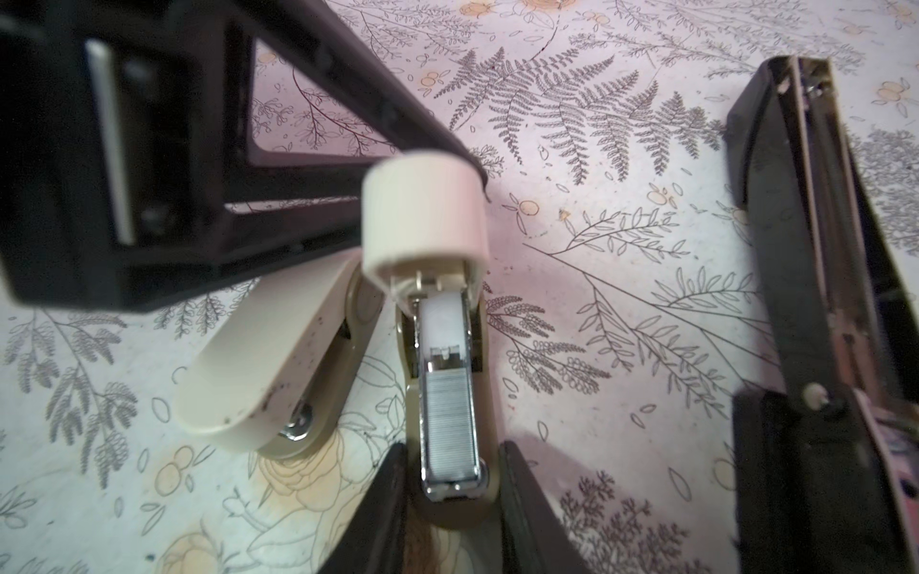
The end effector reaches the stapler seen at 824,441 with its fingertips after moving 91 millimetres right, 19 millimetres up and 10 millimetres back.
